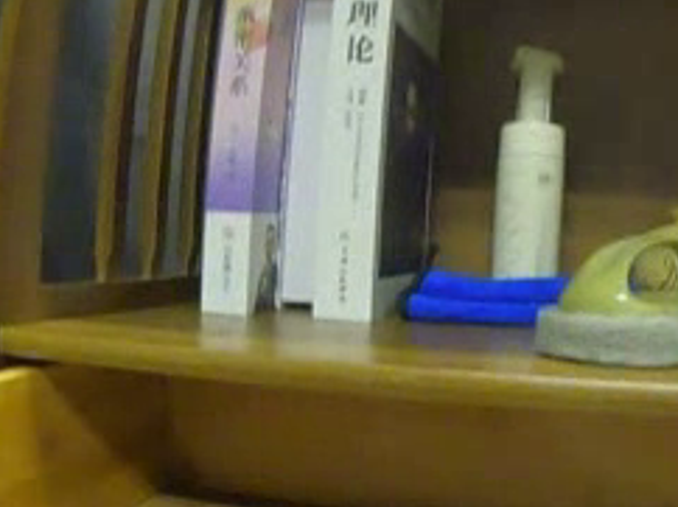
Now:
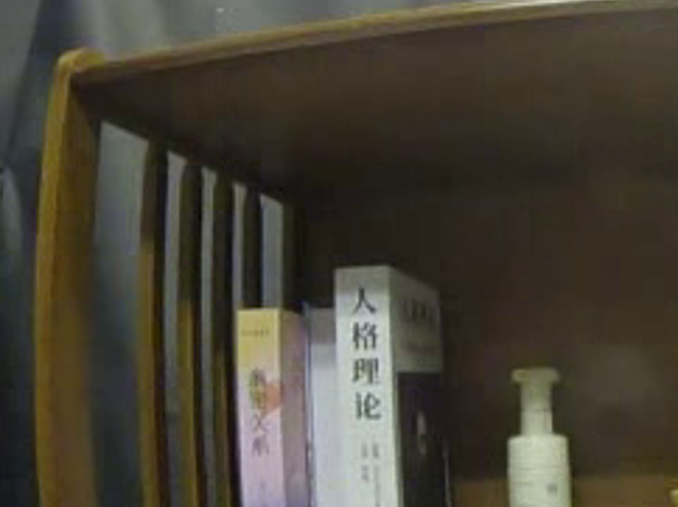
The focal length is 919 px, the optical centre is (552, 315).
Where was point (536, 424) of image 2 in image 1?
[534, 111]
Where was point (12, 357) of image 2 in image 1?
out of view
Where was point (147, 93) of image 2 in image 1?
out of view
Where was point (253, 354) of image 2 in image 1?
out of view
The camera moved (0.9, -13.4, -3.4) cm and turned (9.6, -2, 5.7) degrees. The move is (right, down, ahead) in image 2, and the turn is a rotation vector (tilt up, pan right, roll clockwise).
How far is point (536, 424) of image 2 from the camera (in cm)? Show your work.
Same point in image 1: (534, 111)
Lens distortion: too large to triangulate
Depth: about 63.4 cm
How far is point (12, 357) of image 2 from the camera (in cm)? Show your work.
Same point in image 1: out of view, so can't triangulate
Depth: about 93.5 cm
